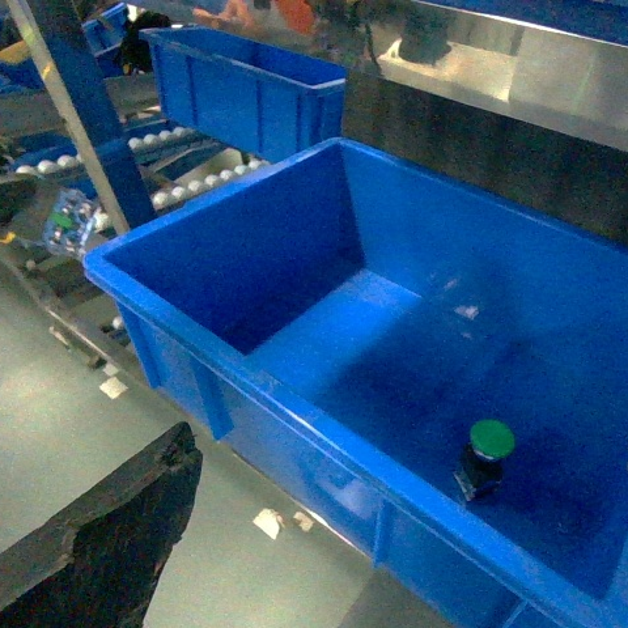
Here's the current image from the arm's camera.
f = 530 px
Compared with the jaws, the green button near (493, 438) is off to the right.
In camera coordinates, the green button near (493, 438) has a depth of 17.3in.
